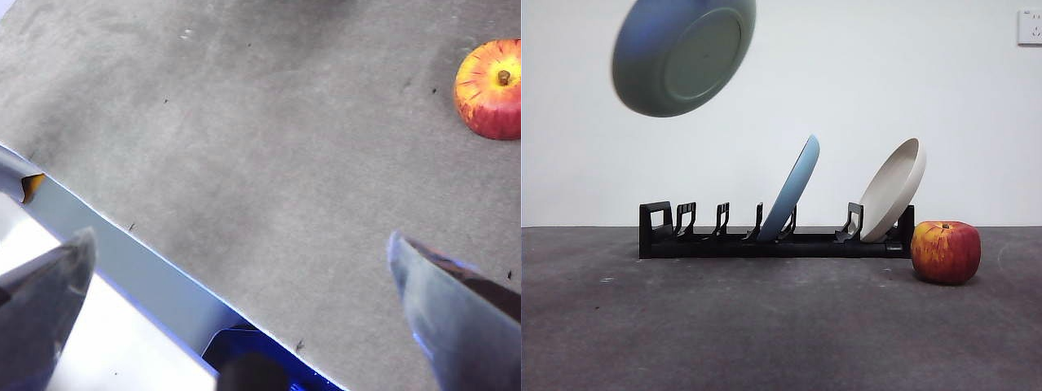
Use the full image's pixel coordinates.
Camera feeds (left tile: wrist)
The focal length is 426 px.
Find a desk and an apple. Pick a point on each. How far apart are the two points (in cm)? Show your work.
Desk: at (247, 117), depth ~ 46.1 cm
Apple: at (500, 90), depth ~ 29.8 cm
Gap in the image plane ~ 17.5 cm
Depth gap = 46.1 - 29.8 = 16.3 cm
Straight-line distance = sqrt(gap in the image plane**2 + depth gap**2) = sqrt(17.5**2 + 16.3**2) = 23.9 cm
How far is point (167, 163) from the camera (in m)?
0.482
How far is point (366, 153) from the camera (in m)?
0.386
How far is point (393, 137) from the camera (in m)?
0.381
